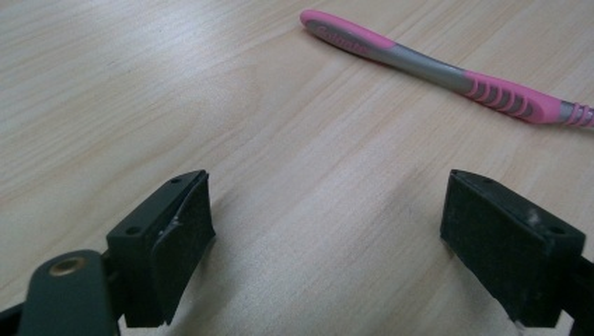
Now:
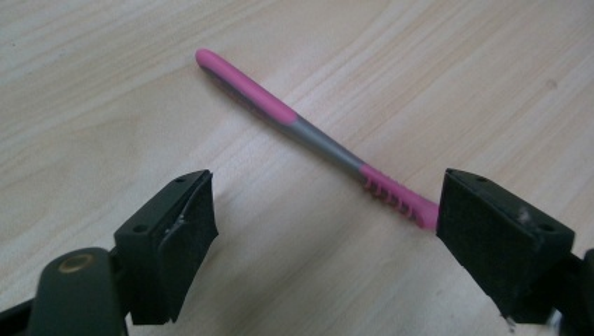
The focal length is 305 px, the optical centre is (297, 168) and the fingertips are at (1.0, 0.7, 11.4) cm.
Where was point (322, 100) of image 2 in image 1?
[410, 43]
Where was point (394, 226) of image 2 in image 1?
[509, 128]
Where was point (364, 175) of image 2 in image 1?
[471, 79]
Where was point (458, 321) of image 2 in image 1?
out of view
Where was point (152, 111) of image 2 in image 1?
[267, 61]
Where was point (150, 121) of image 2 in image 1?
[267, 67]
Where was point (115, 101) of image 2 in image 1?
[237, 56]
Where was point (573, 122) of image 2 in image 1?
out of view
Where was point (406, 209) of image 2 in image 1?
[521, 103]
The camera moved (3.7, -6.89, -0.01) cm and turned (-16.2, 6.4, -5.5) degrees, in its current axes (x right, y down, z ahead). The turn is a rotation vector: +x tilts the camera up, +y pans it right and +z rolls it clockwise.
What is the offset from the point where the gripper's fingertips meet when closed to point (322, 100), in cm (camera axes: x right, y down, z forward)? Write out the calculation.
Same point in image 1: (410, 43)
Lens distortion: small
With the camera's turn undone = (410, 43) rotated by (16.2, -6.4, 5.5) degrees = (405, -54)
Shift in y = -54 − 100 = -154 px
Pixels from centre = -54 − 168 = -222 px
Depth = (focal length × move down − pixels from centre × move ahead) / shift = (305 × (-6.89) − (-222) × (-0.01)) / (-154) = (-2101.45 − 2.22) / (-154) = -2103.67 / (-154) = 13.7 cm
Right of the camera = (x − centre x) × depth / focal length = (322 − 297) × 13.7 / 305 = 1.1 cm
Down from the camera = (y − centre y) × depth / focal length = (100 − 168) × 13.7 / 305 = -3.1 cm
Offset = (right, down, depth) − fingertips = (1.1, -3.1, 13.7) − (1.0, 0.7, 11.4) = (0.1, -3.8, 2.3) cm
Would the fingertips close on that exact spot? no
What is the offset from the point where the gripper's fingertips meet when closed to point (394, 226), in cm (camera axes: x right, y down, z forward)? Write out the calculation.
Same point in image 1: (509, 128)
Lens distortion: small
With the camera's turn undone = (509, 128) rotated by (16.2, -6.4, 5.5) degrees = (481, 60)
Shift in y = 60 − 226 = -166 px
Pixels from centre = 60 − 168 = -108 px
Depth = (focal length × move down − pixels from centre × move ahead) / shift = (305 × (-6.89) − (-108) × (-0.01)) / (-166) = (-2101.45 − 1.08) / (-166) = -2102.53 / (-166) = 12.7 cm
Right of the camera = (x − centre x) × depth / focal length = (394 − 297) × 12.7 / 305 = 4.0 cm
Down from the camera = (y − centre y) × depth / focal length = (226 − 168) × 12.7 / 305 = 2.4 cm
Offset = (right, down, depth) − fingertips = (4.0, 2.4, 12.7) − (1.0, 0.7, 11.4) = (3.0, 1.7, 1.3) cm
Would the fingertips close on that exact spot? no
